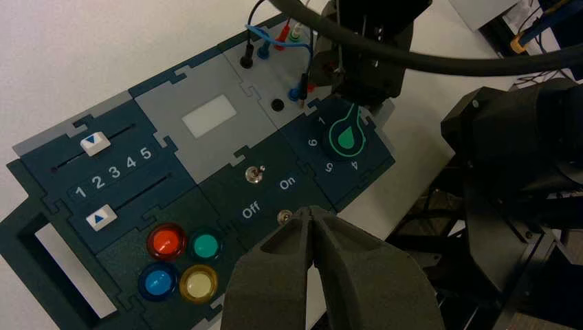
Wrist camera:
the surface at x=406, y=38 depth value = 22.0cm
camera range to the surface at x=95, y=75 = 33.7cm
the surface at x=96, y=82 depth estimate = 33.6cm
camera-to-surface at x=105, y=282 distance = 24.3cm
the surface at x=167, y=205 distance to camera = 26.7cm
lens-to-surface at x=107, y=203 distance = 25.2cm
